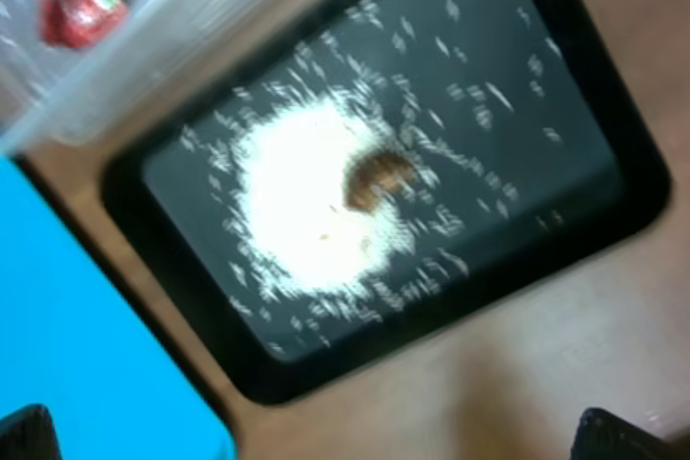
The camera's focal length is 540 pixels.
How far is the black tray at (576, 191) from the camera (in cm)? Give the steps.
Physical span ≈ 19.5 cm
Edges: (301, 20), (452, 319)
Span in the image = √((452 − 301)² + (319 − 20)²) = 335 px
Depth = focal length × physical span / span in the image = 540 × 19.5 / 335 = 31.4 cm
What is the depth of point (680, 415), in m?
0.34
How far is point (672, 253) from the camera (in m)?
0.31
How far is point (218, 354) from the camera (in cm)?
34.7
